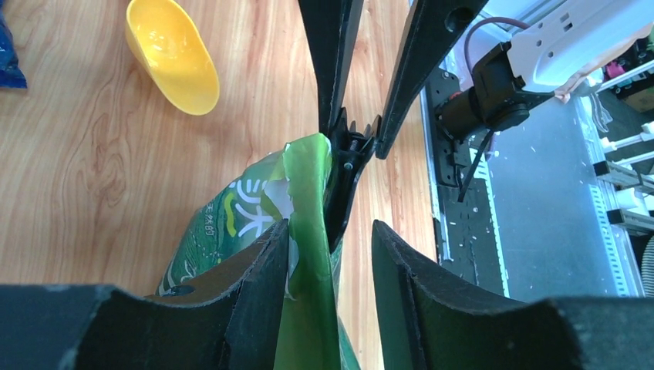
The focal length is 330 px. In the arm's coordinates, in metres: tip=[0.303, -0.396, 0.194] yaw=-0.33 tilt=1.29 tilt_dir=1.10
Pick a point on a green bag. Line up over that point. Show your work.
Green bag: at (275, 193)
Spot straight below the gripper: (329, 227)
Offset right in the picture ≈ -0.020 m
Offset up in the picture ≈ 0.021 m
Picture right, in the arm's axes = (cos(yaw), sin(yaw)) = (cos(-0.33), sin(-0.33)) = (0.946, -0.324)
Picture up, in the arm's axes = (-sin(yaw), cos(yaw)) = (0.324, 0.946)
Move = offset right * picture right + offset up * picture up = -0.020 * (0.946, -0.324) + 0.021 * (0.324, 0.946) = (-0.012, 0.026) m
New position = tip + move = (0.303, -0.396) + (-0.012, 0.026) = (0.291, -0.370) m
Distance to move = sqrt((-0.012)^2 + 0.026^2) = 0.029 m
Lined up already (within 0.02 m)? 0.029 >= 0.02, so no
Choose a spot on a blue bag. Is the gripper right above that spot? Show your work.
Blue bag: at (17, 81)
Spot straight below the gripper: (329, 227)
Offset right in the picture ≈ -0.176 m
Offset up in the picture ≈ 0.111 m
Picture right, in the arm's axes = (cos(yaw), sin(yaw)) = (cos(-0.33), sin(-0.33)) = (0.946, -0.324)
Picture up, in the arm's axes = (-sin(yaw), cos(yaw)) = (0.324, 0.946)
Move = offset right * picture right + offset up * picture up = -0.176 * (0.946, -0.324) + 0.111 * (0.324, 0.946) = (-0.131, 0.162) m
New position = tip + move = (0.303, -0.396) + (-0.131, 0.162) = (0.172, -0.234) m
Distance to move = sqrt((-0.131)^2 + 0.162^2) = 0.208 m
Lined up (within 0.02 m)? 0.208 >= 0.02, so no
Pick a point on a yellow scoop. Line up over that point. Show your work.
Yellow scoop: at (164, 42)
Spot straight below the gripper: (329, 227)
Offset right in the picture ≈ -0.099 m
Offset up in the picture ≈ 0.201 m
Picture right, in the arm's axes = (cos(yaw), sin(yaw)) = (cos(-0.33), sin(-0.33)) = (0.946, -0.324)
Picture up, in the arm's axes = (-sin(yaw), cos(yaw)) = (0.324, 0.946)
Move = offset right * picture right + offset up * picture up = -0.099 * (0.946, -0.324) + 0.201 * (0.324, 0.946) = (-0.029, 0.222) m
New position = tip + move = (0.303, -0.396) + (-0.029, 0.222) = (0.274, -0.174) m
Distance to move = sqrt((-0.029)^2 + 0.222^2) = 0.224 m
Lined up already (within 0.02 m)? 0.224 >= 0.02, so no
